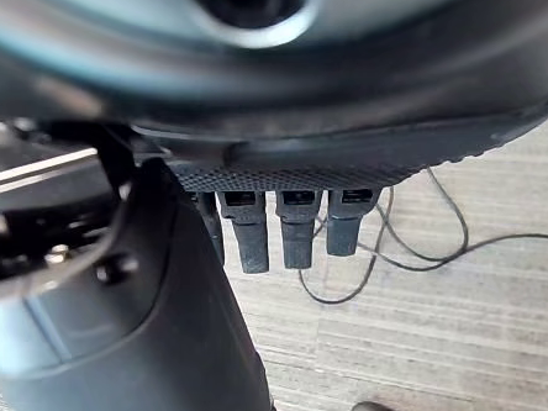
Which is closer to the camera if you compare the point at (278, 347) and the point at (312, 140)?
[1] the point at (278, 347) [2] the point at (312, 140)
2
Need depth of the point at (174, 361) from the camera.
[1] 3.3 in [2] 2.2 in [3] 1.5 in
2
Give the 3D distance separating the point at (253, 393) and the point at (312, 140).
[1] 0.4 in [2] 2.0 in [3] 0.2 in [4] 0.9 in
2
